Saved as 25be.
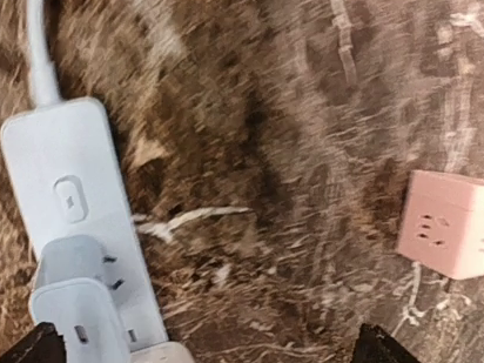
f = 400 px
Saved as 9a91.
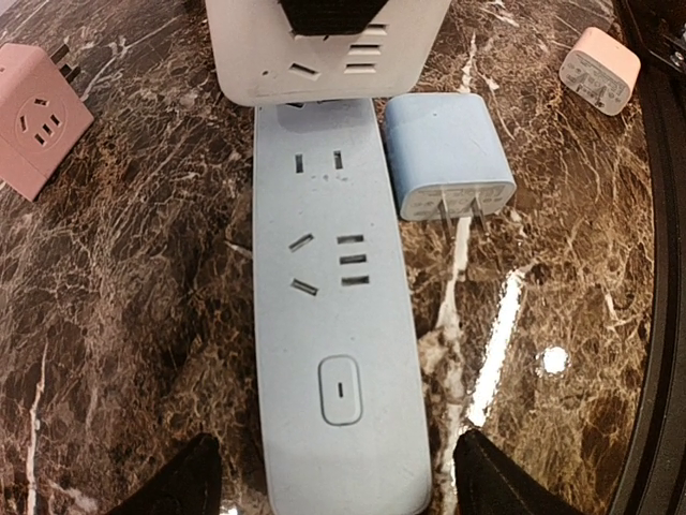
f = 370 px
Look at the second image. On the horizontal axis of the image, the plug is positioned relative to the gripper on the left.
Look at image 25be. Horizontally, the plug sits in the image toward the left.
